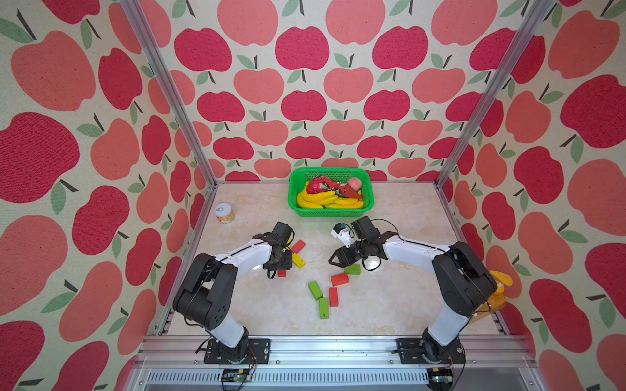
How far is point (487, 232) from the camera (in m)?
0.937
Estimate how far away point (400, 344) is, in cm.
76.7
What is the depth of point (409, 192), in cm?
119.7
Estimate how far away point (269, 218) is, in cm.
109.9
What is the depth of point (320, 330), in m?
0.800
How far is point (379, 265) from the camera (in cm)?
77.0
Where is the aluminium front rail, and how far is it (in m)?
(517, 369), 0.729 m
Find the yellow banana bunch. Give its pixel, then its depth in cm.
(330, 200), 104.9 cm
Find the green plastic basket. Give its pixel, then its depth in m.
(298, 177), 1.153 m
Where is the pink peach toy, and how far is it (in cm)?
(356, 182), 113.5 cm
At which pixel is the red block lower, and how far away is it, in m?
(333, 292), 0.863 m
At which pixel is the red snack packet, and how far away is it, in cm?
(317, 185), 110.4 cm
